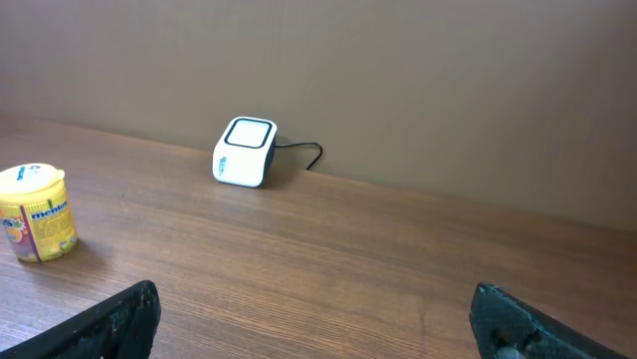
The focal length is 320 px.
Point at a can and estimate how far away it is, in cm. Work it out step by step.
Location: (36, 215)
Opposite edges: (26, 165), (45, 260)
Apparent size = sqrt((45 - 26)**2 + (260 - 165)**2) = 97 px
Physical size ~ 10.2 cm
Distance from the camera = focal length * physical size / apparent size = 320 * 10.2 / 97 = 33.6 cm
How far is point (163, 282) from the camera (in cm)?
34.0
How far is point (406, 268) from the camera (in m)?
0.41
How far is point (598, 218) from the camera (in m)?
0.59
